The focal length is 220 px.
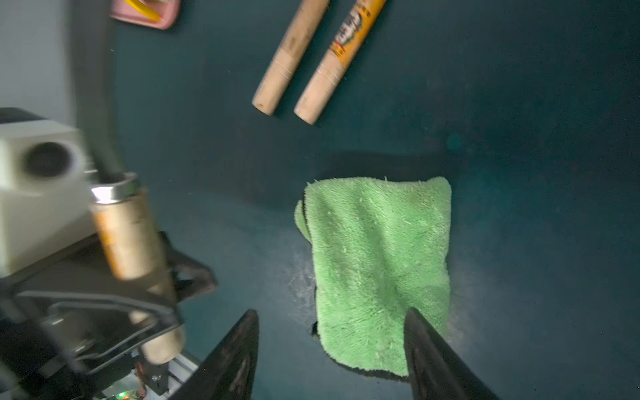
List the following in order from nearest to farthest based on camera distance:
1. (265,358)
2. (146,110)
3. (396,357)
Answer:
(396,357), (265,358), (146,110)

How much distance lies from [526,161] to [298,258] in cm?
23.0

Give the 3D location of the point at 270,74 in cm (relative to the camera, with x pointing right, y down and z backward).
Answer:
(-5.8, -12.4, -24.4)

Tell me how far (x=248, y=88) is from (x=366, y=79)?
0.157 metres

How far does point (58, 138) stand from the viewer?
10.8cm

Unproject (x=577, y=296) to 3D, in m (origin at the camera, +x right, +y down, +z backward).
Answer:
(0.188, 0.070, -0.166)

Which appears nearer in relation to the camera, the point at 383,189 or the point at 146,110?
the point at 383,189

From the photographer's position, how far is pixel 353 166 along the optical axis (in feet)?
0.774

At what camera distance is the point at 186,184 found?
0.353m

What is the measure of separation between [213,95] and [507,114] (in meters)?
0.344

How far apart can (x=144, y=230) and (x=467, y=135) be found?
237 mm

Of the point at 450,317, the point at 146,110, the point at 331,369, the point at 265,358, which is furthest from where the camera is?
the point at 146,110

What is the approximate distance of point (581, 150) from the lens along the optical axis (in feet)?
0.535

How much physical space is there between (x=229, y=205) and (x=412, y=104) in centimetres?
25.6

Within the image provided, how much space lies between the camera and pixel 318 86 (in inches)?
8.69

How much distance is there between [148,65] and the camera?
386 mm

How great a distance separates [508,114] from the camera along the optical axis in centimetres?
18.1

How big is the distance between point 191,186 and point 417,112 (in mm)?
330

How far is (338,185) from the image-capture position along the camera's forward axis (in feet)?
0.622

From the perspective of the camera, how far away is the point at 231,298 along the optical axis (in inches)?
12.47

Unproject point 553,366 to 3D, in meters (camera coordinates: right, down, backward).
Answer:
(0.177, 0.123, -0.173)

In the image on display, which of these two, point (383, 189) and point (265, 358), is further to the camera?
point (265, 358)

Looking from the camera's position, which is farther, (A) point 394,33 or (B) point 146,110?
(B) point 146,110
